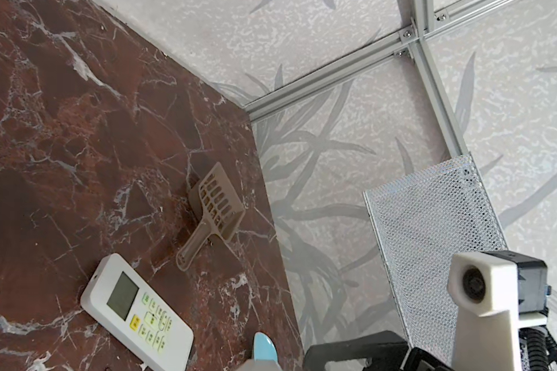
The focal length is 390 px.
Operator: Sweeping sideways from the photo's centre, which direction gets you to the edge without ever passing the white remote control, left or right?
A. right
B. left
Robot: A.
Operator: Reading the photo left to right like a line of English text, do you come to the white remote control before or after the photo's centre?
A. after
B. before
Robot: B.
